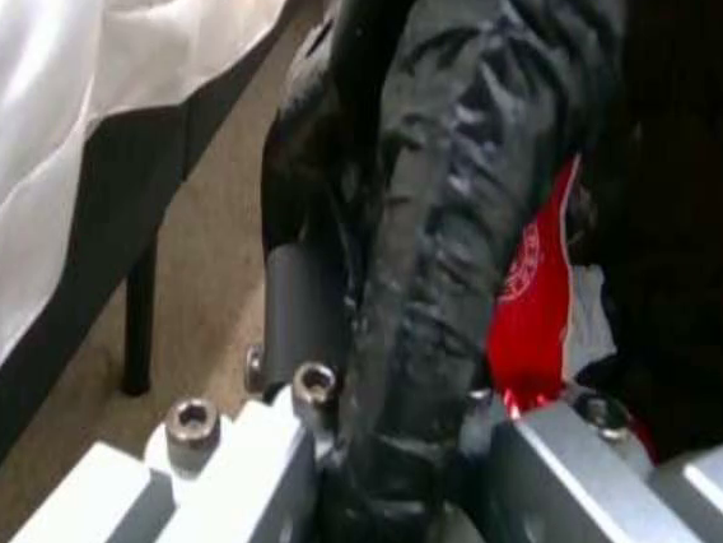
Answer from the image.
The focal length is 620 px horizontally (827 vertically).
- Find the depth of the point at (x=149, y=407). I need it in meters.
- 0.567 meters
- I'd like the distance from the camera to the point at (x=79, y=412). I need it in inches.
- 21.3 inches
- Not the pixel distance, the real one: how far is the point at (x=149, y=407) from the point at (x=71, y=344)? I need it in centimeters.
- 23.5 centimeters
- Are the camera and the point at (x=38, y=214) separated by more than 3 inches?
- yes
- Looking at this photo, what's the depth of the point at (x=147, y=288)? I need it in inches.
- 20.3 inches
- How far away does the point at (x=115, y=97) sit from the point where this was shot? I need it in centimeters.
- 22.4 centimeters
